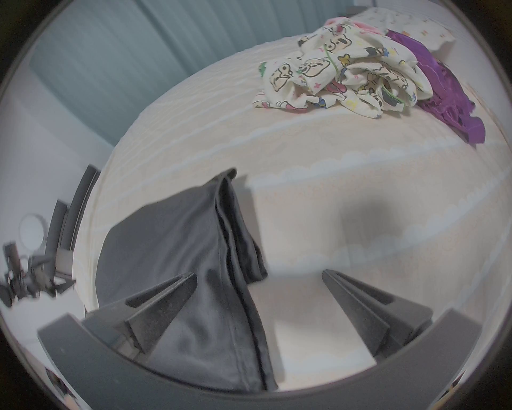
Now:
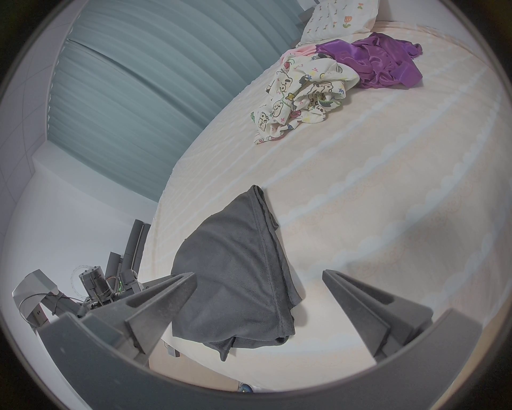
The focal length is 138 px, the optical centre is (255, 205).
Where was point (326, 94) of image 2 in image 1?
[395, 86]
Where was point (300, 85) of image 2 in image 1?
[366, 54]
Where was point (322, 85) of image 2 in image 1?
[394, 74]
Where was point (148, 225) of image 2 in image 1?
[101, 173]
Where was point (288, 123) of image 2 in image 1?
[320, 96]
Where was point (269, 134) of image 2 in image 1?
[284, 99]
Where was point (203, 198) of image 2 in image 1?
[154, 165]
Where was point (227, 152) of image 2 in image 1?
[207, 106]
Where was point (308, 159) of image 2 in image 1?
[348, 169]
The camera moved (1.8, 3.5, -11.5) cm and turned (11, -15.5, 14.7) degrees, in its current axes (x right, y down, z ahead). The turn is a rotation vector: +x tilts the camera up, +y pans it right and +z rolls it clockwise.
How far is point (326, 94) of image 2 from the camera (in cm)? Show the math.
In image 1: (395, 86)
Lens distortion: too large to triangulate
Depth ~ 18.3 cm
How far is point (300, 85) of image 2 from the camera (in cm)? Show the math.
In image 1: (366, 54)
Lens distortion: too large to triangulate
Depth ~ 19.2 cm
